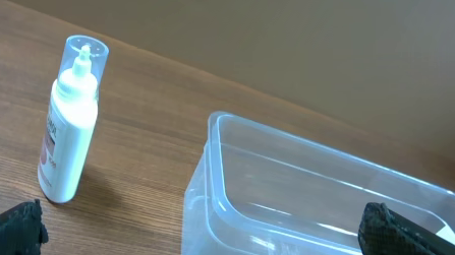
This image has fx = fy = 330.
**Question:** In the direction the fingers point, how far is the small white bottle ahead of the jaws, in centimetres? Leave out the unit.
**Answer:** 13.6

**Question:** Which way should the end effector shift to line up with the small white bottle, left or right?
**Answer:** left

